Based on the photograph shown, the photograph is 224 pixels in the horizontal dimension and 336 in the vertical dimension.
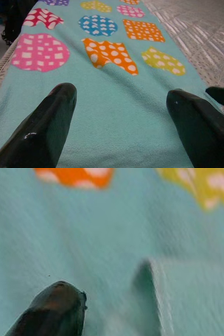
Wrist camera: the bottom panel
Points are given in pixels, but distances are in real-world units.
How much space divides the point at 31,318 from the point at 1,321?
56 mm

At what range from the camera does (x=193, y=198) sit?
0.611 feet

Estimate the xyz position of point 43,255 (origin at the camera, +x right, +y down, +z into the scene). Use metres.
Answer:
(-0.031, 0.002, 0.139)

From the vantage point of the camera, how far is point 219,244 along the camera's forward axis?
6.43 inches

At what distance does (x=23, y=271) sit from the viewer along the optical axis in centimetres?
13.4

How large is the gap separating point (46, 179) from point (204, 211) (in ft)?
0.309

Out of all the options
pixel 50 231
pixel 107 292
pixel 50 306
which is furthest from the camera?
pixel 50 231

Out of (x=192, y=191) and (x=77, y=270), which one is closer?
(x=77, y=270)

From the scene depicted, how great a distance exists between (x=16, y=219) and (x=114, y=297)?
0.068 meters

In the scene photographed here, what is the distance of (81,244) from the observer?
147mm

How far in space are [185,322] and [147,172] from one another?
0.429 ft

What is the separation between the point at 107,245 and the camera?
150 mm

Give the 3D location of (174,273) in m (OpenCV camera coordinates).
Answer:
(0.022, 0.008, 0.105)

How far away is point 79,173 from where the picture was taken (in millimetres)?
190

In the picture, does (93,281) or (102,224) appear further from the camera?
(102,224)

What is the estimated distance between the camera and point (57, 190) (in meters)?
0.171

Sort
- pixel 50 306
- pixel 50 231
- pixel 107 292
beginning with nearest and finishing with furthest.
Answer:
pixel 50 306 → pixel 107 292 → pixel 50 231

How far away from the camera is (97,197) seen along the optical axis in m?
0.176

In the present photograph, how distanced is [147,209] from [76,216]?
0.041 meters

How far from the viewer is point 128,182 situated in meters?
0.189

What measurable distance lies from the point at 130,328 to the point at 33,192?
99 mm

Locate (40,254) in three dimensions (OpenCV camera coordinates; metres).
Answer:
(-0.032, 0.002, 0.140)

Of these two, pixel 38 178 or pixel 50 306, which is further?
pixel 38 178
